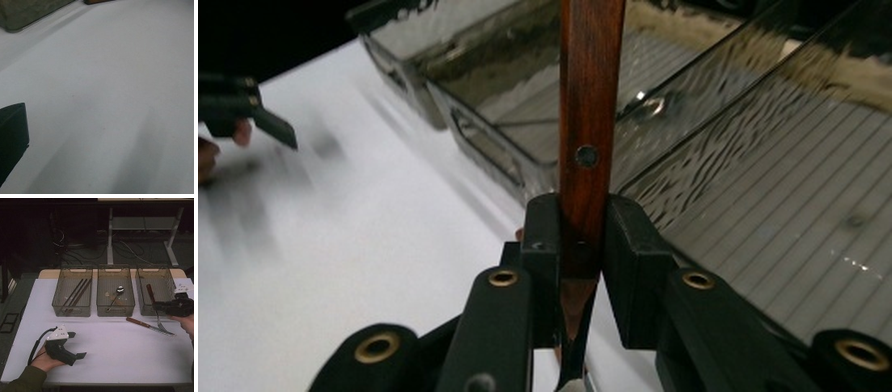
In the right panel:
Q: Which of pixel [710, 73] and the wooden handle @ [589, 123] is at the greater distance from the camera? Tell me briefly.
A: Of pixel [710, 73] and the wooden handle @ [589, 123], the more distant from the viewpoint is pixel [710, 73].
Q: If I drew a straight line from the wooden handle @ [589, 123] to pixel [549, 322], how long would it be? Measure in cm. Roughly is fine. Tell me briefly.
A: Pixel [549, 322] lies at a distance from the wooden handle @ [589, 123] of about 5 cm.
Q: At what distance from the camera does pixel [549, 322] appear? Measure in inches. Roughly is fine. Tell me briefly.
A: Pixel [549, 322] appears at a camera distance of 3 in.
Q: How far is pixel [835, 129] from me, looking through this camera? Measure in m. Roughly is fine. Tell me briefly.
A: Pixel [835, 129] appears at a camera distance of 0.26 m.
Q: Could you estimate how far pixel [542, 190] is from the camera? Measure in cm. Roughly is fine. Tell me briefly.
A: The z-distance from the camera to pixel [542, 190] is 21 cm.
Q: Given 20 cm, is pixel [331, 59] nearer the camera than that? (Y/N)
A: N.
